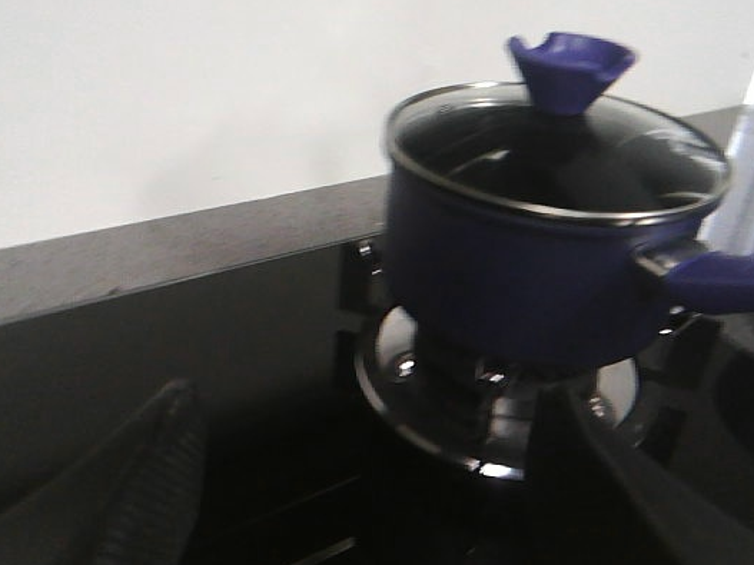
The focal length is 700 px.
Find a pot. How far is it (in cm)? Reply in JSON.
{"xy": [548, 203], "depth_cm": 29.1}
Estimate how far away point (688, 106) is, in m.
0.83
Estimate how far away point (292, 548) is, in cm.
31.6
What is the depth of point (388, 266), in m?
0.37
